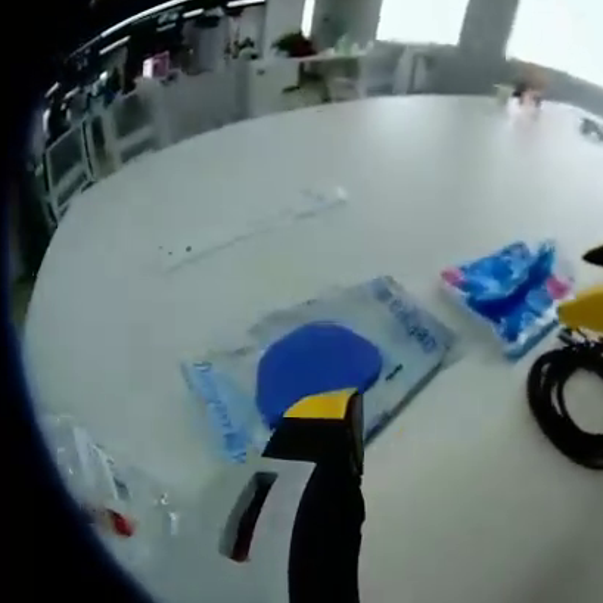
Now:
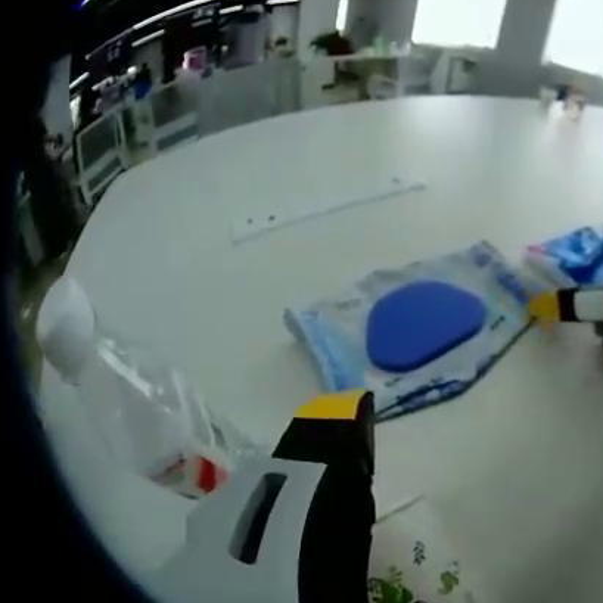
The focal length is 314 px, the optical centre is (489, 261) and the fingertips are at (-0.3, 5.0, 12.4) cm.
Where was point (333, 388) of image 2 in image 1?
[223, 447]
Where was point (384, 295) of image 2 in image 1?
[276, 341]
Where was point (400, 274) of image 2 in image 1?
[295, 316]
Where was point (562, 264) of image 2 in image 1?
[472, 297]
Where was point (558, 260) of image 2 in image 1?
[468, 291]
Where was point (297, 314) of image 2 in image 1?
[190, 368]
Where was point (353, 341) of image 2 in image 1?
[245, 394]
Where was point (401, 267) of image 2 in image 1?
[296, 307]
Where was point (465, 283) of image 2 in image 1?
[360, 325]
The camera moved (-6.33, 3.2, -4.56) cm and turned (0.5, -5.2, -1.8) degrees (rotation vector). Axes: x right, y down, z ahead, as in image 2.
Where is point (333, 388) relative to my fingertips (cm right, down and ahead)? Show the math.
Match in image 1: (223, 447)
Lens distortion: too large to triangulate
Estimated depth ≈ 18.4 cm
Right of the camera ≈ -10.7 cm
Down from the camera ≈ 8.7 cm
Offset = (right, down, depth) - fingertips = (-10.7, 8.7, 18.4) - (-0.3, 5.0, 12.4) = (-10.4, 3.7, 6.0) cm
If I closed now, would that point be between the fingertips? no
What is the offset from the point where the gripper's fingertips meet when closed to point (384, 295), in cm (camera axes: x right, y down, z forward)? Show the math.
Match in image 1: (276, 341)
Lens distortion: too large to triangulate
Estimated depth ≈ 26.8 cm
Right of the camera ≈ -9.4 cm
Down from the camera ≈ 3.0 cm
Offset = (right, down, depth) - fingertips = (-9.4, 3.0, 26.8) - (-0.3, 5.0, 12.4) = (-9.1, -2.0, 14.4) cm
If I closed now, would that point be between the fingertips? no
